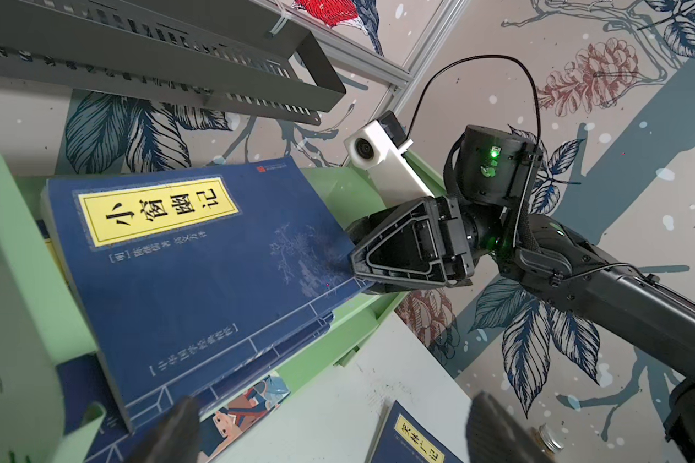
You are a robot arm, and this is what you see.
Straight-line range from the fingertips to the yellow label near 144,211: 18.5 cm.
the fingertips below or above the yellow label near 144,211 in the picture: Below.
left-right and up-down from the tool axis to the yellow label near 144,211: 11.4 cm to the left; 2.3 cm down.
